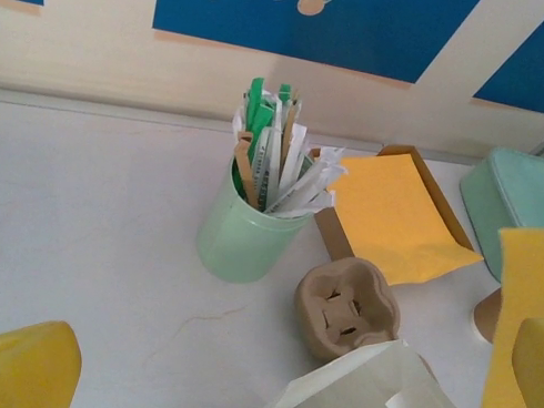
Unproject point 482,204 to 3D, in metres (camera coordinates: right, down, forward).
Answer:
(0.362, 0.001, 0.735)

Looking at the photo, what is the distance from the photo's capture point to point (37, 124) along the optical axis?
0.571m

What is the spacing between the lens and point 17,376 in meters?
0.079

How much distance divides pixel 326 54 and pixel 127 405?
1.664ft

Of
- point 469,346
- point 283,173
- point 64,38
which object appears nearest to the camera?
point 283,173

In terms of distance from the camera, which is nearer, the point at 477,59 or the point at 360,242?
the point at 360,242

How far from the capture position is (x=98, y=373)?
443mm

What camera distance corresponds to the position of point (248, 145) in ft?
1.350

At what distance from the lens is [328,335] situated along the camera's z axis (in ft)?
1.661

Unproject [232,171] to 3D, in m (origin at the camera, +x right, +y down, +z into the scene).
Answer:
(-0.039, -0.033, 0.443)

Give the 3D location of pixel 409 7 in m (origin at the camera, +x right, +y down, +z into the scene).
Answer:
(0.188, -0.269, 0.574)

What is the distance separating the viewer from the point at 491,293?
61.8 cm

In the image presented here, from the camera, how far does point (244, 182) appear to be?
0.436 metres

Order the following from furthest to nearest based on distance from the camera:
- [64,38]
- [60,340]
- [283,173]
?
[64,38], [283,173], [60,340]

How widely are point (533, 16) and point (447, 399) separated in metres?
0.597

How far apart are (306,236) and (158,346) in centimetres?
24.7

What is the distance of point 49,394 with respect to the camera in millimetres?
88

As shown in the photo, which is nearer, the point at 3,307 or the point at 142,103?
the point at 3,307

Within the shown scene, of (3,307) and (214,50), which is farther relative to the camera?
(214,50)

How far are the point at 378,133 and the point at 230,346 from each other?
47.8cm

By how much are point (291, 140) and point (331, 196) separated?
72 millimetres

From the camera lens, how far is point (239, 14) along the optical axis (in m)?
0.554

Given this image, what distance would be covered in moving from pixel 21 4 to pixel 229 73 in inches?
10.53
